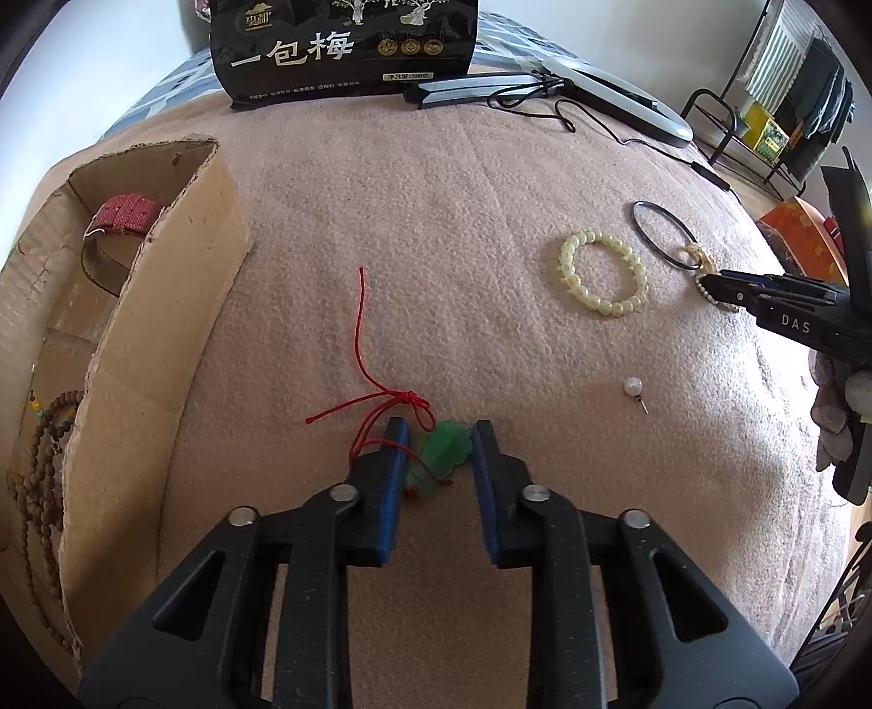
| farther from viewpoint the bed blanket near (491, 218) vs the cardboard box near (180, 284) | The bed blanket |
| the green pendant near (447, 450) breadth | 0.5 inches |
